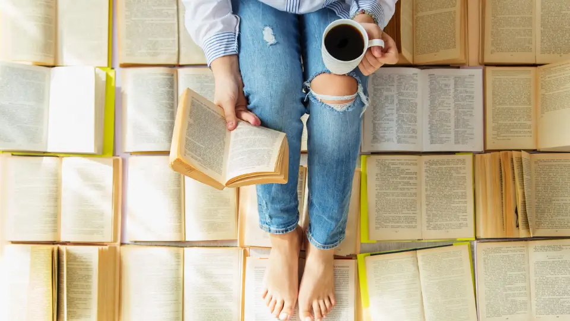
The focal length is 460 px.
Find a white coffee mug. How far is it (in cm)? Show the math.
Position in the image: (351, 63)
Edge pixels: (327, 68), (365, 30)
Size in the image = √((365 − 327)² + (68 − 30)²) = 54 px
Physical size ≈ 8.8 cm
Depth = focal length × physical size ÷ size in the image = 460 × 8.8 ÷ 54 = 75.0 cm
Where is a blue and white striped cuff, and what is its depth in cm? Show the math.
Position in the image: (220, 46)
Edge pixels: (204, 53), (237, 37)
Size in the image = √((237 − 204)² + (53 − 37)²) = 37 px
Physical size ≈ 6.8 cm
Depth = focal length × physical size ÷ size in the image = 460 × 6.8 ÷ 37 = 84.5 cm
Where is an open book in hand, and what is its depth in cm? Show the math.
Position in the image: (225, 147)
Edge pixels: (174, 127), (288, 172)
Size in the image = √((288 − 174)² + (172 − 127)²) = 123 px
Physical size ≈ 21.6 cm
Depth = focal length × physical size ÷ size in the image = 460 × 21.6 ÷ 123 = 80.8 cm
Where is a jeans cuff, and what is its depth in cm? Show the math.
Position in the image: (279, 230)
Edge pixels: (261, 229), (296, 227)
Size in the image = √((296 − 261)² + (229 − 227)²) = 35 px
Physical size ≈ 7.6 cm
Depth = focal length × physical size ÷ size in the image = 460 × 7.6 ÷ 35 = 99.9 cm
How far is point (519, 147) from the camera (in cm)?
117.7
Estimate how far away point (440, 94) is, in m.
1.180
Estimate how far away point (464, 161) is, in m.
1.177
